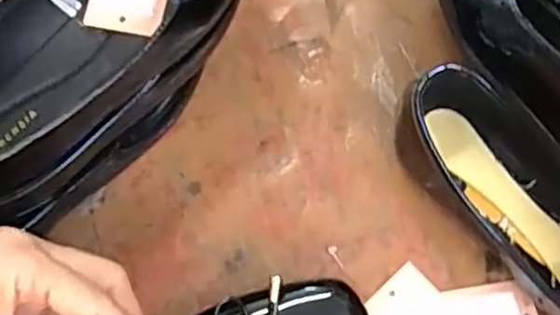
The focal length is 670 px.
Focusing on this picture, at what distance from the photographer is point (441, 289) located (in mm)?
368

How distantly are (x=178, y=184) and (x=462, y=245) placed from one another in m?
0.167

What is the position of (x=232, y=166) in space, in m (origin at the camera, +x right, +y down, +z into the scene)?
(-0.027, 0.005, 0.400)

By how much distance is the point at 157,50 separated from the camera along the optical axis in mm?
335

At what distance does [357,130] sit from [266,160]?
0.056 metres

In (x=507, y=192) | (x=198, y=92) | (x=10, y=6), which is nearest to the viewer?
(x=10, y=6)

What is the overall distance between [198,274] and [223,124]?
0.291 feet

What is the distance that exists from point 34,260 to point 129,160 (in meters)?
0.119

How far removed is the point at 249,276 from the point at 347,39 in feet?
0.514

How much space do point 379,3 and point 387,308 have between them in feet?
0.630

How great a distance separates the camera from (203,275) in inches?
15.08

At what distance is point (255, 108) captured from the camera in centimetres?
41.0

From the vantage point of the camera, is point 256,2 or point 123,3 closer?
point 123,3

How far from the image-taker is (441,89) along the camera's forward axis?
1.258ft

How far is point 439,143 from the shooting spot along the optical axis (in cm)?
38.4

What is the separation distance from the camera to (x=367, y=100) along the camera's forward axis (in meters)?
0.405

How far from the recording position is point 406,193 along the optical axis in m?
0.384

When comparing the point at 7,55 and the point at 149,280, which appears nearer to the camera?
the point at 7,55

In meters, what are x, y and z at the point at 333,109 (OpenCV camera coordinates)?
(0.033, -0.029, 0.405)

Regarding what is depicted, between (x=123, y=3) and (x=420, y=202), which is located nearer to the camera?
(x=123, y=3)

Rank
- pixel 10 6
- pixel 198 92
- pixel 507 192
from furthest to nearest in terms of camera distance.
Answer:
1. pixel 198 92
2. pixel 507 192
3. pixel 10 6

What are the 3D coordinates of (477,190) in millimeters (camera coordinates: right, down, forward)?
(113, 19, 373)

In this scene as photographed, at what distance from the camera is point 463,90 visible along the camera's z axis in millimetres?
381
